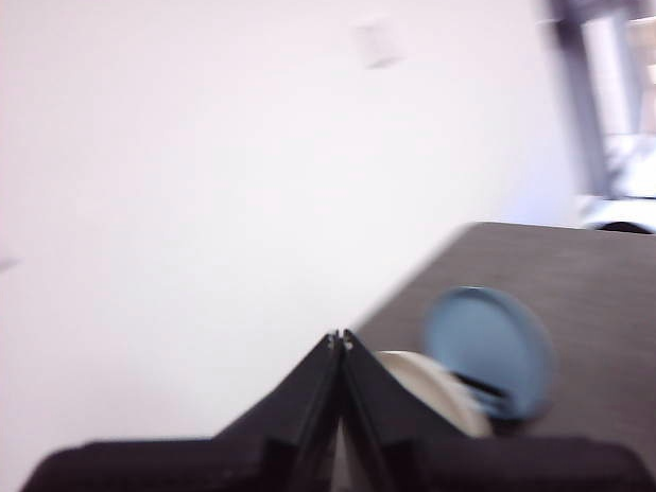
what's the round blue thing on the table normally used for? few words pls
serving food
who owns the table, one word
Unknown
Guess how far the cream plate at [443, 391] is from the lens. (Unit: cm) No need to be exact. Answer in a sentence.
I'd say 58 centimetres.
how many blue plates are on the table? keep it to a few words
just one
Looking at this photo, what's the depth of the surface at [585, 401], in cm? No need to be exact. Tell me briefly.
Approximately 70 centimetres.
